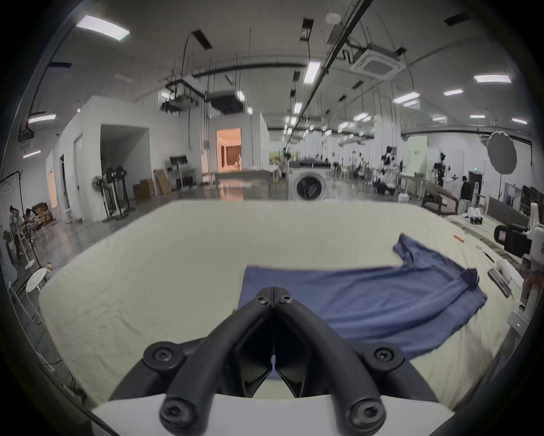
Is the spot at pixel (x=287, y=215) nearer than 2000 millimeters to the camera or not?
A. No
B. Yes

B.

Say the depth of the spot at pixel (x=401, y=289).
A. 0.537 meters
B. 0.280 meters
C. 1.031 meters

B.

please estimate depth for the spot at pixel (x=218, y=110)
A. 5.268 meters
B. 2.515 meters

A.

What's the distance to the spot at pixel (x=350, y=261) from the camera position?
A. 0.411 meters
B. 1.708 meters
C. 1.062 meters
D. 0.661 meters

A.

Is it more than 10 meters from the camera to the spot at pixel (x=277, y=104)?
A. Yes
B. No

B.

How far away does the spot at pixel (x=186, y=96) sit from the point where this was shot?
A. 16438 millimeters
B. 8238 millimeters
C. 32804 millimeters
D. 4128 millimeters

D.

